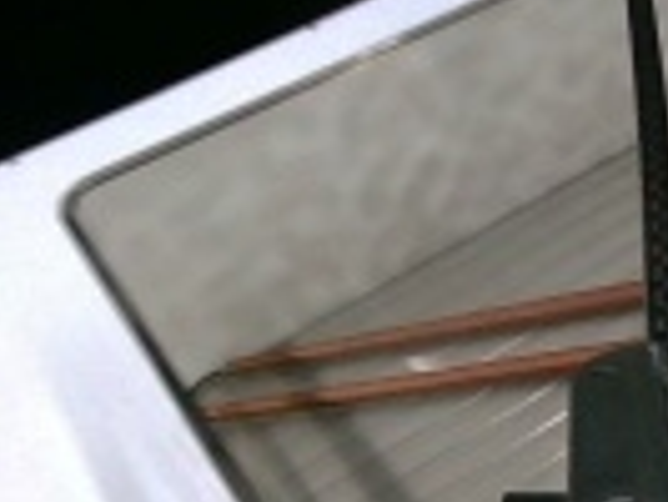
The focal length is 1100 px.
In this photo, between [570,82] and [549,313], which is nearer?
[549,313]

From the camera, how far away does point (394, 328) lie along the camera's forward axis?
323 millimetres

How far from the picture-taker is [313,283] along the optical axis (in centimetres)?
33.0

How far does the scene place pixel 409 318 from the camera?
326 millimetres

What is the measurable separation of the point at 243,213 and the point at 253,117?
0.03 metres

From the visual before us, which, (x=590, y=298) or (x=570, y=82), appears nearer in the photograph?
(x=590, y=298)

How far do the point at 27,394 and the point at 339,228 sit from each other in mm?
106

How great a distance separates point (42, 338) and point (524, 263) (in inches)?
5.98

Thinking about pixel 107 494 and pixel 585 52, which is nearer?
pixel 107 494

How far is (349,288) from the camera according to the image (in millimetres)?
336

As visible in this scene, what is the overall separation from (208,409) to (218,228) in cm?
5.1

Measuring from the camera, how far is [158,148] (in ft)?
0.96

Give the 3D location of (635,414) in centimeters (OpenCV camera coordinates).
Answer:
(2.4, 1.3, 8.4)

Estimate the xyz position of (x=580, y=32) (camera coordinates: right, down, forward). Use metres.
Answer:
(0.074, -0.066, 0.328)

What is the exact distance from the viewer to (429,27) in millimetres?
308

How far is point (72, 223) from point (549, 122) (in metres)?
0.15

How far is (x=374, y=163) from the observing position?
320mm

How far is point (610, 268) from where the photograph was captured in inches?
12.60

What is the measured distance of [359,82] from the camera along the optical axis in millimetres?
305

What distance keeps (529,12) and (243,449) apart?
14.8 cm

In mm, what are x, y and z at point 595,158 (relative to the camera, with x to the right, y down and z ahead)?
(86, -31, 356)
